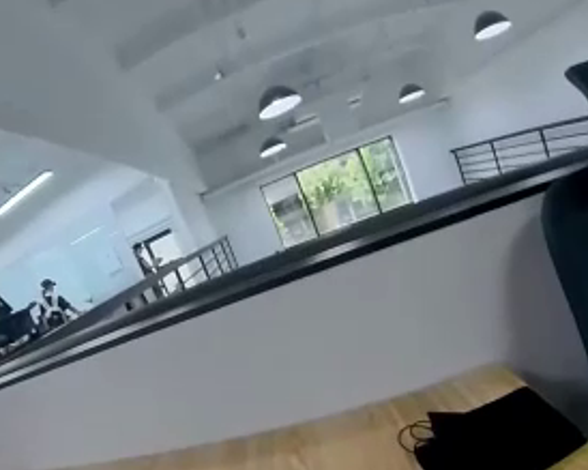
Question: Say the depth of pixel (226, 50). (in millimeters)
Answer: The camera is 4570 millimeters from pixel (226, 50).

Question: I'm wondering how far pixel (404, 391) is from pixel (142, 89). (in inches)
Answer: Best guess: 196.7 inches.

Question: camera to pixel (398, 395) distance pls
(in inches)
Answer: Approximately 20.0 inches.

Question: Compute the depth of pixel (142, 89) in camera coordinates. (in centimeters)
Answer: 434.7 centimeters.

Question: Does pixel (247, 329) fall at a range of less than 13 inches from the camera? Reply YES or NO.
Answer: NO.

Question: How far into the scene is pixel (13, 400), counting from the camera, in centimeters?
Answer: 43.4 centimeters or so.

